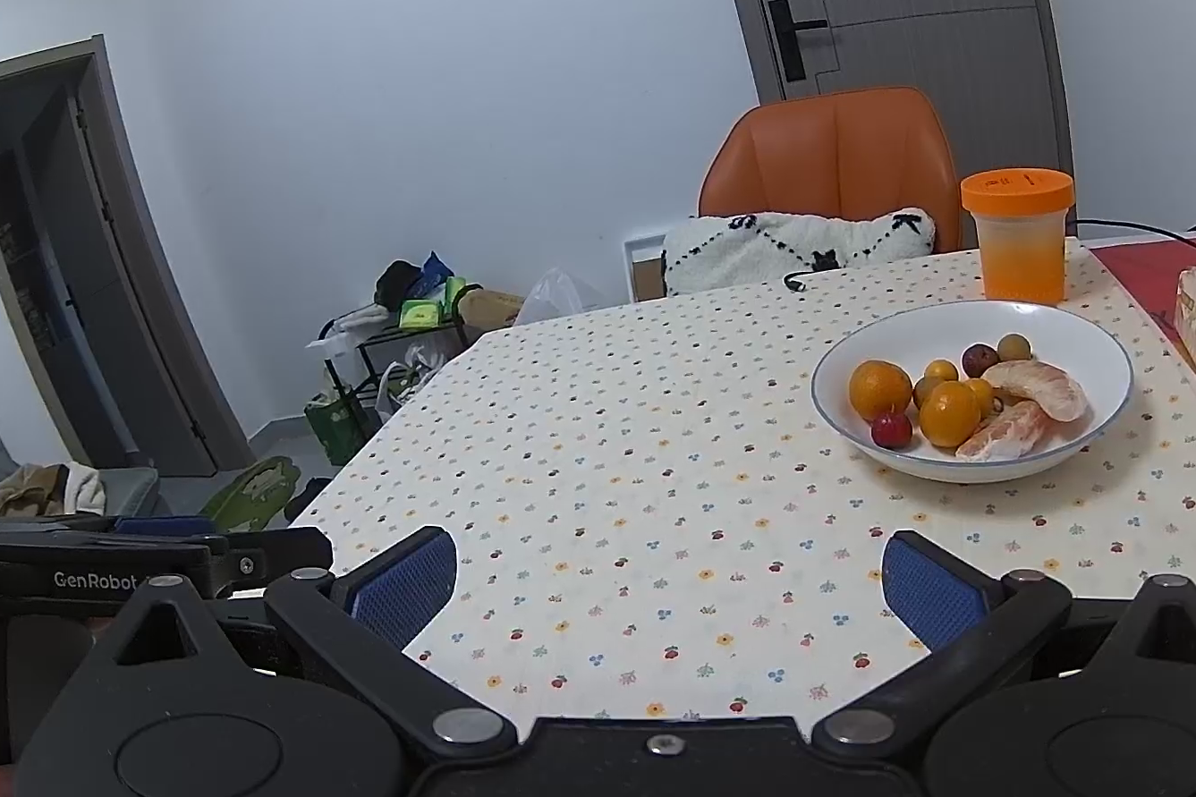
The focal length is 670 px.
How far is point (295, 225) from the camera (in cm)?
221.9
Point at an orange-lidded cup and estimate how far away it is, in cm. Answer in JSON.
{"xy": [1016, 208], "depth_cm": 47.6}
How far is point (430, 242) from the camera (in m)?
2.158
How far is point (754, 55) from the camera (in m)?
1.711
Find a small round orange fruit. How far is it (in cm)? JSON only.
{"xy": [882, 390], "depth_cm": 40.1}
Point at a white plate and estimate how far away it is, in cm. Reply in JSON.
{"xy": [917, 337], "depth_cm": 47.0}
